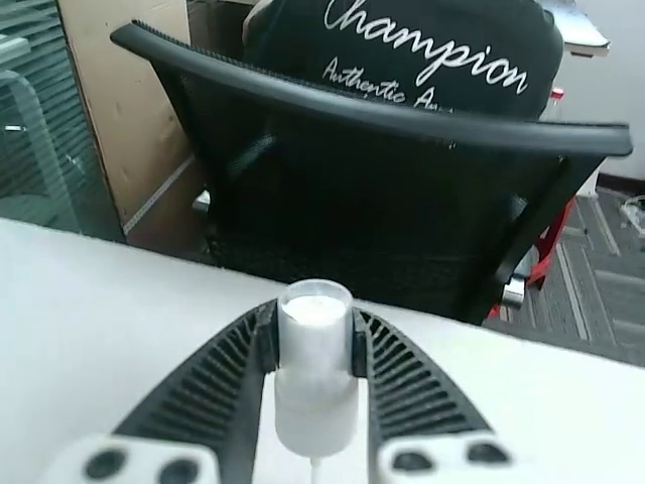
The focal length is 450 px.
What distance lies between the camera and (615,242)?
1.51 m

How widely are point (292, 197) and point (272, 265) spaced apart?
13.6 cm

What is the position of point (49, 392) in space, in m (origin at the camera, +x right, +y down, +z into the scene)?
(-0.213, 0.113, 0.343)

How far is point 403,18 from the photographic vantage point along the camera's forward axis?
1.810 ft

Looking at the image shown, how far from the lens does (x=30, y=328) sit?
1.266ft

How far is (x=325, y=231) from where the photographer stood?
0.59 meters

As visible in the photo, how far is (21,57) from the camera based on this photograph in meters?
0.94

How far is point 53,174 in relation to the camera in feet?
3.61

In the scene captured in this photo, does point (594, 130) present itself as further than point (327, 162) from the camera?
No

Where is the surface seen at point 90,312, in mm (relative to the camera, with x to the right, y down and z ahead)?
(-214, 62, 403)

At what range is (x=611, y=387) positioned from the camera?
1.234 ft

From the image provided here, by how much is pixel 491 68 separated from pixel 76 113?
2.975 ft

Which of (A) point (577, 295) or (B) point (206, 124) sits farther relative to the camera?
(A) point (577, 295)

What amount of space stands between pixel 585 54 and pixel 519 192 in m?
0.95

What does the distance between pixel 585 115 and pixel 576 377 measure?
4.967 ft

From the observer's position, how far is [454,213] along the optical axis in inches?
19.20

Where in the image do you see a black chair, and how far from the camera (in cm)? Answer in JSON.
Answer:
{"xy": [384, 152], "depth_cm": 41.7}

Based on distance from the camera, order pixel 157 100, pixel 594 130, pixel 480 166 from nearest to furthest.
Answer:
pixel 594 130 < pixel 480 166 < pixel 157 100
